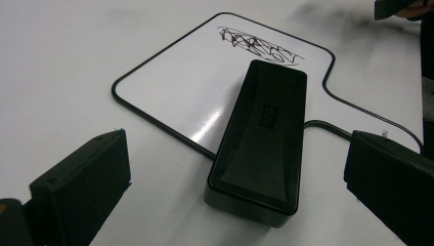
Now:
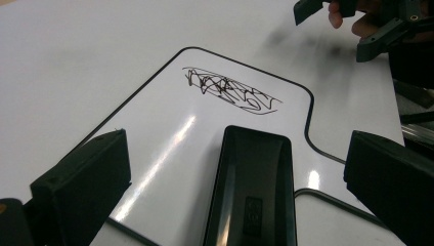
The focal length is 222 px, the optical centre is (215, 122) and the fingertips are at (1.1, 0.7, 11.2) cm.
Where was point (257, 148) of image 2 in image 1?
[276, 76]
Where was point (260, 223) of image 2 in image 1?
[274, 121]
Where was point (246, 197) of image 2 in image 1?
[264, 104]
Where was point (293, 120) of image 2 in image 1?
[313, 72]
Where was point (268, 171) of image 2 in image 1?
[284, 92]
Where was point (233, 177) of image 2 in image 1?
[254, 92]
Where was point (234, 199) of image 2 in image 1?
[254, 104]
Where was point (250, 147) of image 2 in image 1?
[270, 75]
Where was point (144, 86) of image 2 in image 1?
[182, 38]
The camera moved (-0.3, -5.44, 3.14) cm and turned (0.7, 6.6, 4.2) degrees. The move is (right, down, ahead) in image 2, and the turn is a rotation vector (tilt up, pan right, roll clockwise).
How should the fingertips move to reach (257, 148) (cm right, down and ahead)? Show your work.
Match in image 1: (276, 76)
Lens distortion: small
With the camera's turn undone = (276, 76) rotated by (-0.7, -6.6, -4.2) degrees = (246, 77)
Parallax in y = 77 - 148 = -71 px
Pixels from centre = 77 - 122 = -45 px
Depth = (focal length × move down - pixels from centre × move ahead) / parallax = (222 × (-5.44) - (-45) × 3.14) / (-71) = (-1207.68 - (-141.3)) / (-71) = -1066.38 / (-71) = 15.0 cm
Right of the camera = (x - centre x) × depth / focal length = (257 - 215) × 15.0 / 222 = 2.8 cm
Down from the camera = (y - centre y) × depth / focal length = (148 - 122) × 15.0 / 222 = 1.8 cm
From the fingertips = (right, down, depth) - fingertips = (2.8, 1.8, 15.0) - (1.1, 0.7, 11.2) = (1.7, 1.1, 3.8) cm
Is that point where the fingertips would close? no
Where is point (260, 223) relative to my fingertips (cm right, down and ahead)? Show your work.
Match in image 1: (274, 121)
Lens distortion: small
With the camera's turn undone = (274, 121) rotated by (-0.7, -6.6, -4.2) degrees = (247, 120)
Parallax in y = 120 - 223 = -103 px
Pixels from centre = 120 - 122 = -2 px
Depth = (focal length × move down - pixels from centre × move ahead) / parallax = (222 × (-5.44) - (-2) × 3.14) / (-103) = (-1207.68 - (-6.28)) / (-103) = -1201.4 / (-103) = 11.7 cm
Right of the camera = (x - centre x) × depth / focal length = (260 - 215) × 11.7 / 222 = 2.4 cm
Down from the camera = (y - centre y) × depth / focal length = (223 - 122) × 11.7 / 222 = 5.3 cm
From the fingertips = (right, down, depth) - fingertips = (2.4, 5.3, 11.7) - (1.1, 0.7, 11.2) = (1.3, 4.6, 0.5) cm
Is that point where the fingertips would close? no
